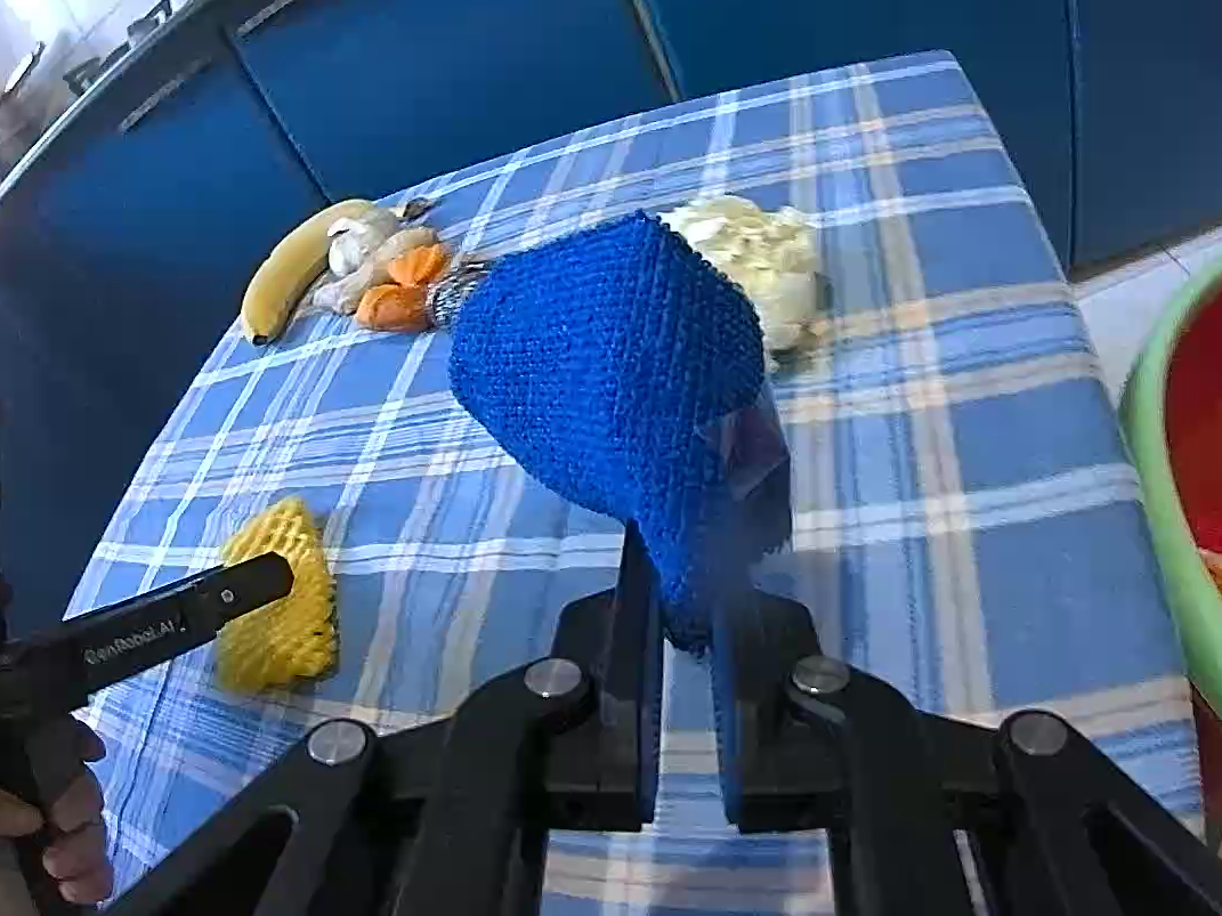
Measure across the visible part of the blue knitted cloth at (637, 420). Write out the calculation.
Real span: about 4.5 cm
Endpoints: (557, 492), (755, 316)
Apparent span = sqrt((755 - 557)^2 + (492 - 316)^2) = 265 px
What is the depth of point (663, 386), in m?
0.10
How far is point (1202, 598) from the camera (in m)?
0.15
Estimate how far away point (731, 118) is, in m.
0.41
